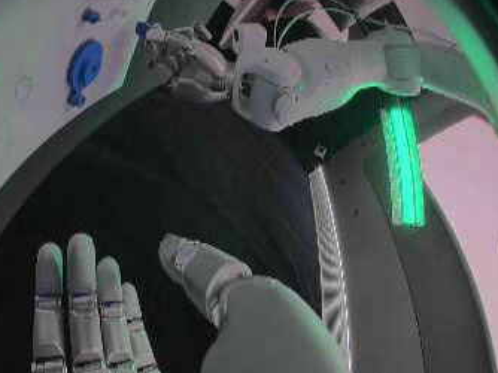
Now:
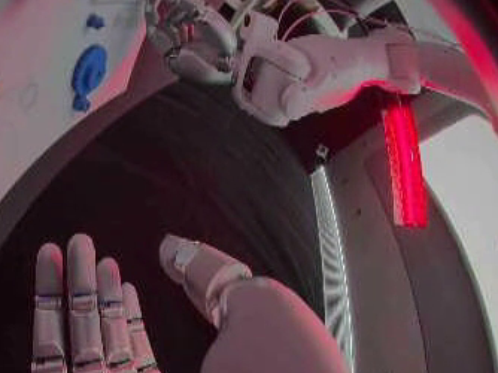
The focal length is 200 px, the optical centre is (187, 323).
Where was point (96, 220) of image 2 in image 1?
[94, 218]
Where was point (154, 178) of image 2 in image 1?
[150, 175]
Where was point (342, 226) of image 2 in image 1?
[339, 225]
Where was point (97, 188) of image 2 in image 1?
[93, 185]
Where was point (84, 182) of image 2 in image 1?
[79, 179]
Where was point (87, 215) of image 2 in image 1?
[84, 214]
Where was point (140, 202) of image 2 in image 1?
[136, 199]
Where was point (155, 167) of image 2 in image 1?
[152, 164]
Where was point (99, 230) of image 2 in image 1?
[97, 229]
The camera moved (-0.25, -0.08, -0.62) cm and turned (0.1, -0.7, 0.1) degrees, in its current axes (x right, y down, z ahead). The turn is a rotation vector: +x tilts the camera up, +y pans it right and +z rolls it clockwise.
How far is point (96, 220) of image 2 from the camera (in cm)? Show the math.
In image 1: (94, 218)
Lens distortion: too large to triangulate
Estimated depth ≈ 30.9 cm
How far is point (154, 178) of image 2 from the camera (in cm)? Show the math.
In image 1: (150, 175)
Lens distortion: too large to triangulate
Estimated depth ≈ 40.0 cm
